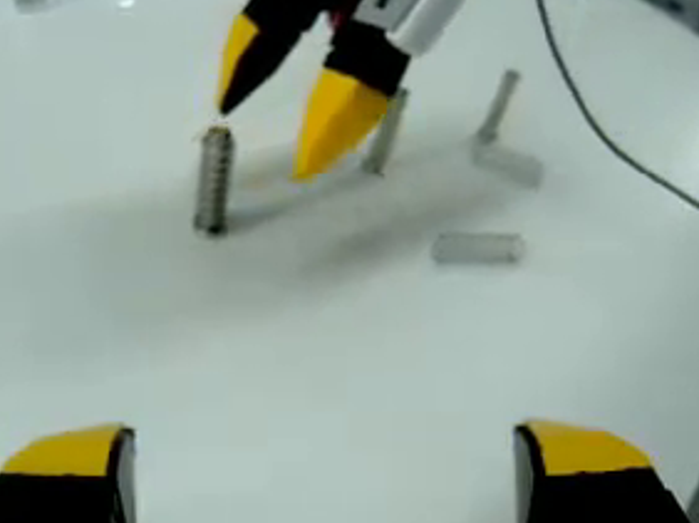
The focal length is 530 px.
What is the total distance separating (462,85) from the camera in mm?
455

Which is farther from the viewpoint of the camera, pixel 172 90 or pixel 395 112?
pixel 172 90

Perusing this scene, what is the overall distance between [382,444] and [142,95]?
0.270m

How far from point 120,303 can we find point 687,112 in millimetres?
745

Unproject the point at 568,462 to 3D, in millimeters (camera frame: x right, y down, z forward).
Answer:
(43, 41, 92)

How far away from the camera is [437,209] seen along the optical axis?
314 millimetres

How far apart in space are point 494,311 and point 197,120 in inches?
8.47

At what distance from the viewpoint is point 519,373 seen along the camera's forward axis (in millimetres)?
242

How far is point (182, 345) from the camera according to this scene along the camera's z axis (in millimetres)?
209

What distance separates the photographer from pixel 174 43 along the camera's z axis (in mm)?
384

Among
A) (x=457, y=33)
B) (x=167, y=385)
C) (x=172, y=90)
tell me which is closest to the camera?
(x=167, y=385)

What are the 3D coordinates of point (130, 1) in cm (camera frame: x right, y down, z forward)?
(-21.0, -24.4, 42.5)

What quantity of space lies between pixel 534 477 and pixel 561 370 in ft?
0.572

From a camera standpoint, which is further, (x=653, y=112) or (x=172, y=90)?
(x=653, y=112)

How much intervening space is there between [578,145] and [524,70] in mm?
142

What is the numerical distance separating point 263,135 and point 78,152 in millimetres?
118

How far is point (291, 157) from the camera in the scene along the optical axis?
0.316 metres

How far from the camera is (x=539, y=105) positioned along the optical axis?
47.1cm

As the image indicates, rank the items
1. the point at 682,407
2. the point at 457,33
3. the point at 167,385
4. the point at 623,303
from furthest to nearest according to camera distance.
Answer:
the point at 457,33 → the point at 623,303 → the point at 682,407 → the point at 167,385

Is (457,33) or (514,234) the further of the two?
(457,33)

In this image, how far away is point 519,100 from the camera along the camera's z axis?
18.37 inches

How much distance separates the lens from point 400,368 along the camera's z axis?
0.230 meters

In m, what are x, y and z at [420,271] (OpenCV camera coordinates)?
(0.037, 0.006, 0.275)
